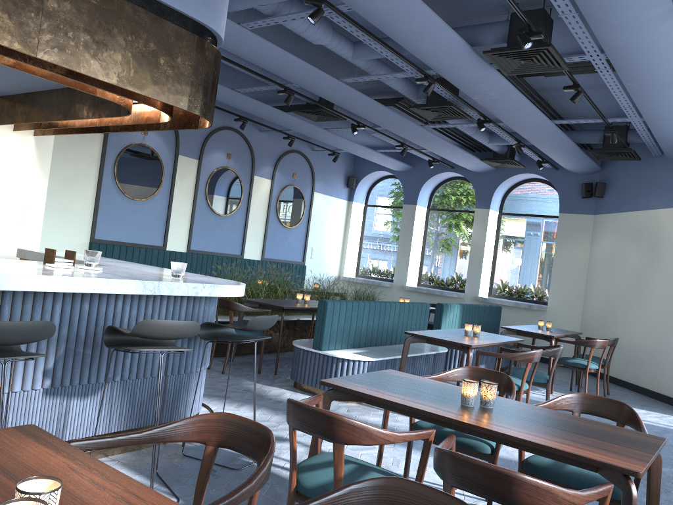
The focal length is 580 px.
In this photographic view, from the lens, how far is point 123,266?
437 centimetres

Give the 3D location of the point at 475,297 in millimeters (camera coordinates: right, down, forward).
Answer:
(2671, 865, 11200)

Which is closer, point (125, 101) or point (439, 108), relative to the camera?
point (125, 101)

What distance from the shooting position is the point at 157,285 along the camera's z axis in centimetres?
339

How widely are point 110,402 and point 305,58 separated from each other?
17.9 feet

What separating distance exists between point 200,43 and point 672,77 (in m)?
4.24

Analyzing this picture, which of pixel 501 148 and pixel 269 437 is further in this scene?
pixel 501 148

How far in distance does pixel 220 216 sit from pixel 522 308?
18.6 feet

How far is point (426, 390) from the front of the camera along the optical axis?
297 centimetres

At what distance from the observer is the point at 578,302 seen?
10.1 meters

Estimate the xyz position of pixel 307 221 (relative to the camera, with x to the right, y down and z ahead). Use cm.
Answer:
(-59, -63, 1203)

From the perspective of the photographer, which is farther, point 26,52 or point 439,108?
point 439,108

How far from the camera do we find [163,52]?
3635 mm

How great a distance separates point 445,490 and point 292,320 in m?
6.20

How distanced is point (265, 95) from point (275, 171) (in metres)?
1.76

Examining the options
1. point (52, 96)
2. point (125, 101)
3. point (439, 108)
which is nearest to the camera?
point (125, 101)

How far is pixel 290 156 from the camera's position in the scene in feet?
37.4

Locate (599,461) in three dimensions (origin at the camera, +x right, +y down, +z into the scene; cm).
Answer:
(96, 76, 213)

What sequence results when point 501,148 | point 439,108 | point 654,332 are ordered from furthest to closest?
point 501,148, point 654,332, point 439,108

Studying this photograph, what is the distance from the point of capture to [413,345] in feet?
22.9

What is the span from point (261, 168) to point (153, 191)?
2.40 meters

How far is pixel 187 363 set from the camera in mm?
3926

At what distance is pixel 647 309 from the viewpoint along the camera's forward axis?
8452 millimetres
